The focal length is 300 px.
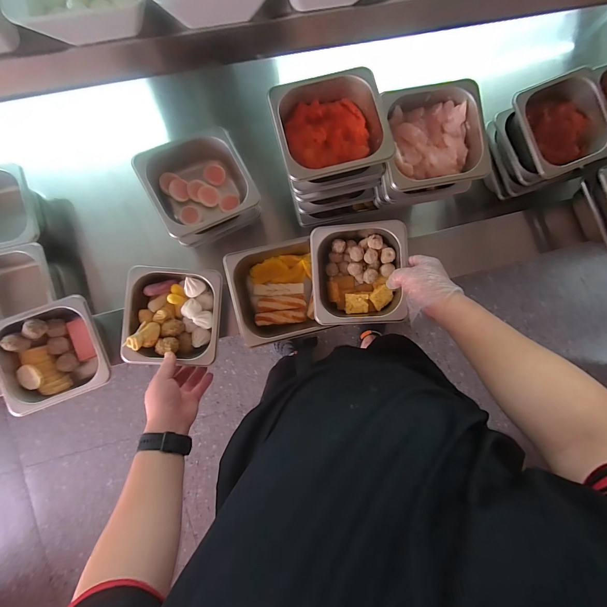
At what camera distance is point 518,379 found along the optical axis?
0.353m

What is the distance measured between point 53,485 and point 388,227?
5.535 feet

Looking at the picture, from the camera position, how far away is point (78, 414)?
1.327 meters

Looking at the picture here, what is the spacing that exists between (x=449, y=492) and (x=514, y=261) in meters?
1.601

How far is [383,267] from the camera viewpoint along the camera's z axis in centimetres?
54.9

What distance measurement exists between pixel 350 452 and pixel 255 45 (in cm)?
107.4

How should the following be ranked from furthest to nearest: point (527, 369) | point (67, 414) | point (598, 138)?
point (67, 414)
point (598, 138)
point (527, 369)

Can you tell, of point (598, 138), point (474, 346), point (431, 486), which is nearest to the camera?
point (431, 486)

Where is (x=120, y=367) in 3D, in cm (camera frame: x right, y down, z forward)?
(-81.2, 28.5, 134.5)

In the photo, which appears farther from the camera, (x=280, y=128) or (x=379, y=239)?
(x=379, y=239)

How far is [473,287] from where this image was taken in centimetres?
150.0

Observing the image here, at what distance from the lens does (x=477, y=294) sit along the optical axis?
4.976ft

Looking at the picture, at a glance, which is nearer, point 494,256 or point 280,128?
point 280,128

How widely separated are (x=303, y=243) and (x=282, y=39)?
0.681 metres

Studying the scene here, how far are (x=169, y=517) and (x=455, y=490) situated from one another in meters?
0.363

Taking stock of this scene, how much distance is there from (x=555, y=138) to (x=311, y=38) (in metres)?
0.689

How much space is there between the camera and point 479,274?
148.6 cm

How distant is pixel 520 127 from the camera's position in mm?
594

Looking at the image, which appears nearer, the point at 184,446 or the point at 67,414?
the point at 184,446

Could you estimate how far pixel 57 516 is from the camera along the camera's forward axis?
1285 millimetres

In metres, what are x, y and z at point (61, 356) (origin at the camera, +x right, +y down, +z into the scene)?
(-0.437, 0.096, 0.545)

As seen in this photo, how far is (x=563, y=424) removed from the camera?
0.310 m

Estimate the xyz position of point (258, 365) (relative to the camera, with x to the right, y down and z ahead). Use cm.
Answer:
(-20.3, 28.0, 136.8)
